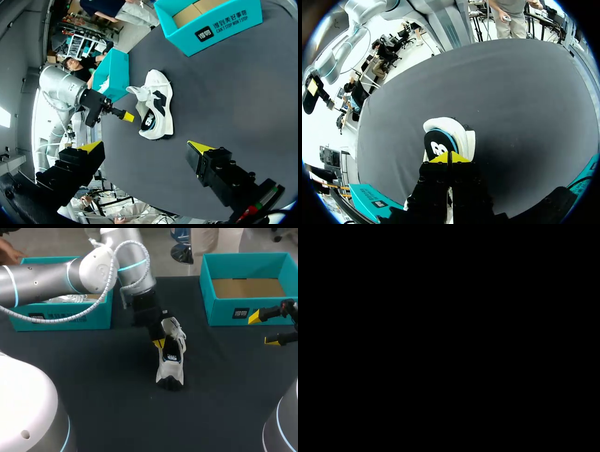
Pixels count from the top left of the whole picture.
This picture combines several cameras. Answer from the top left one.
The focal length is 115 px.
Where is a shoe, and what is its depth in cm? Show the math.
Position in the image: (156, 106)
Opposite edges: (137, 109), (171, 100)
Size in the image = √((171 − 137)² + (109 − 100)²) = 35 px
Actual size ≈ 13.5 cm
Depth = focal length × actual size ÷ size in the image = 115 × 13.5 ÷ 35 = 44.4 cm
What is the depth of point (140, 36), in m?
2.146
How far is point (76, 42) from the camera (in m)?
2.776
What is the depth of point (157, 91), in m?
0.430
